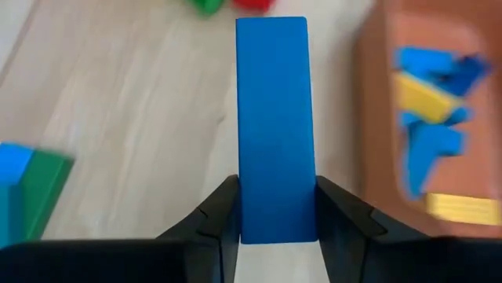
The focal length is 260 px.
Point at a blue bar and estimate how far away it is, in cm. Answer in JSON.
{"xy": [274, 103], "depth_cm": 10.1}
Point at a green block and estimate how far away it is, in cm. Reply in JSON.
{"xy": [49, 165], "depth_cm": 19.6}
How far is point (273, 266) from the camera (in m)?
0.218
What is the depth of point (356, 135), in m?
0.250
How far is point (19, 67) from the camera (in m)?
0.219
